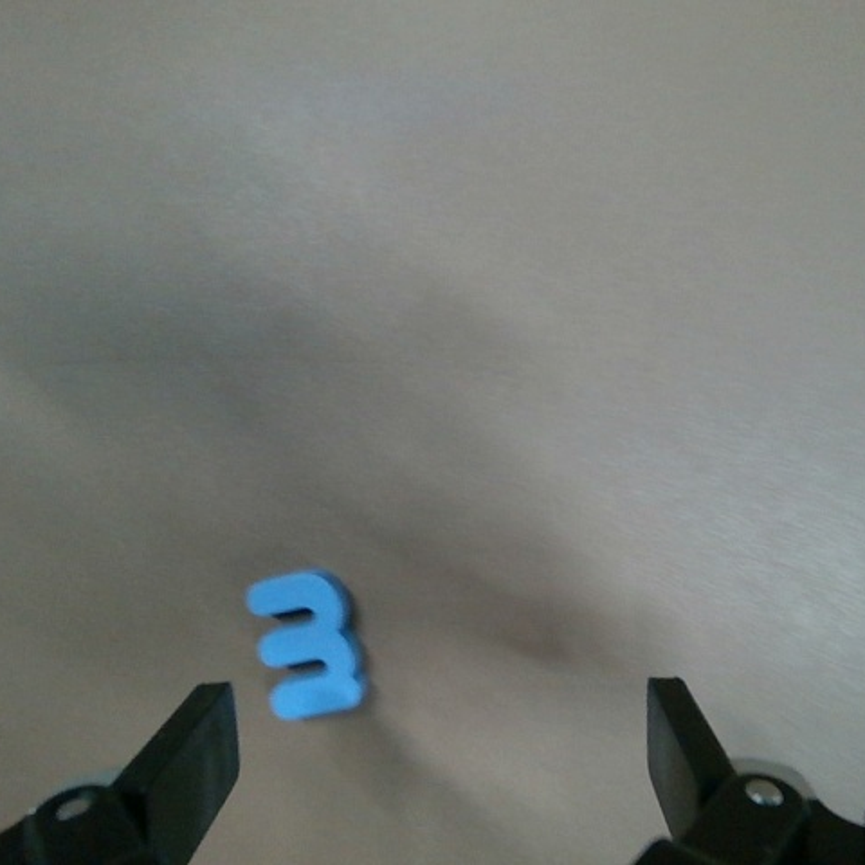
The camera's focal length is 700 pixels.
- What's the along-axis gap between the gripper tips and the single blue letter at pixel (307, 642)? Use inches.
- That'd be 0.6 in.
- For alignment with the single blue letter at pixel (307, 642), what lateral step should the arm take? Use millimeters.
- Roughly 36 mm to the left for the single blue letter at pixel (307, 642).
